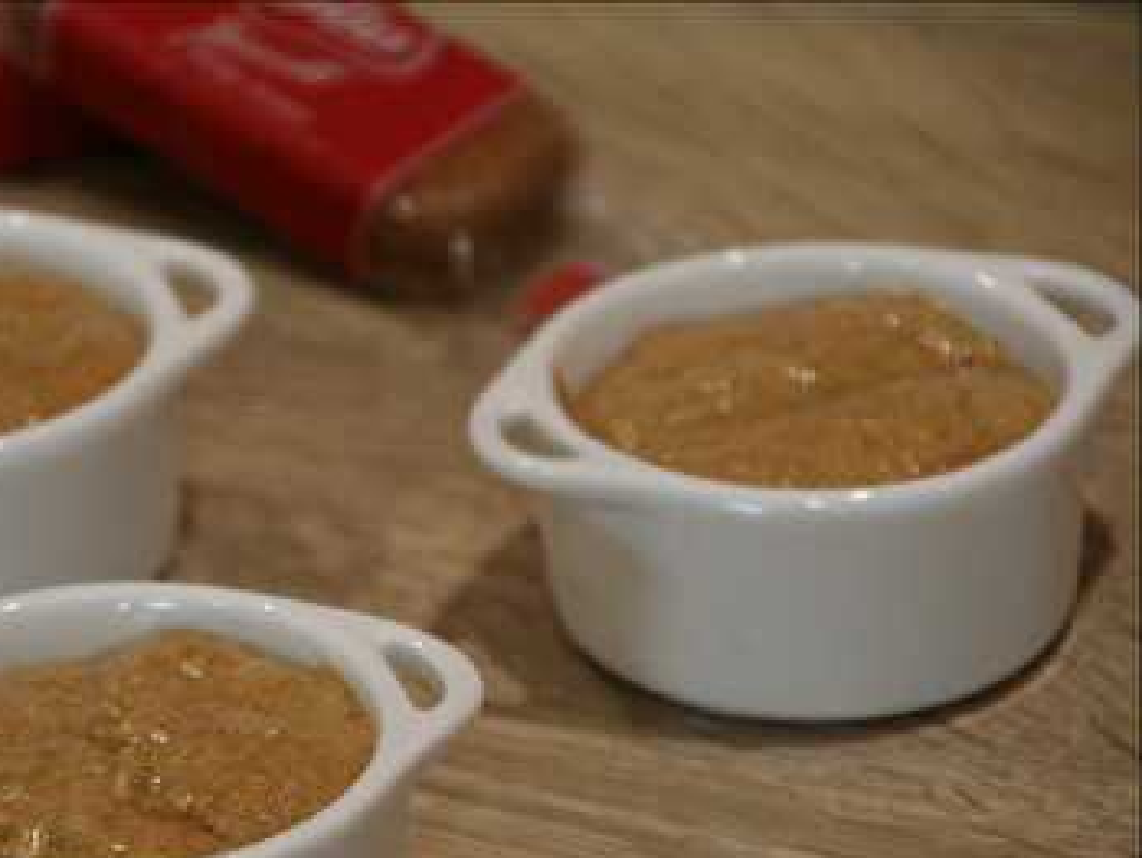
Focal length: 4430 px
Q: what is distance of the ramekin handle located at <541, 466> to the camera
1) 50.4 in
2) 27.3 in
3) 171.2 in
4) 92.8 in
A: 2
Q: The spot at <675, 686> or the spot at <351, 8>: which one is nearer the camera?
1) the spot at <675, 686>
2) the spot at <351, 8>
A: 1
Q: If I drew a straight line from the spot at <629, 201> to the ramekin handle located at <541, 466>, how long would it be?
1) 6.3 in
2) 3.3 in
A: 1
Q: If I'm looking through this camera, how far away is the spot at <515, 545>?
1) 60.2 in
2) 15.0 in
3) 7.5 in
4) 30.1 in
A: 4
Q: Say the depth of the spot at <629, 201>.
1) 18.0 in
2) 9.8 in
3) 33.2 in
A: 3
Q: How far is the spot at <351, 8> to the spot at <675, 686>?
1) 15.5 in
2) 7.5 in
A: 2
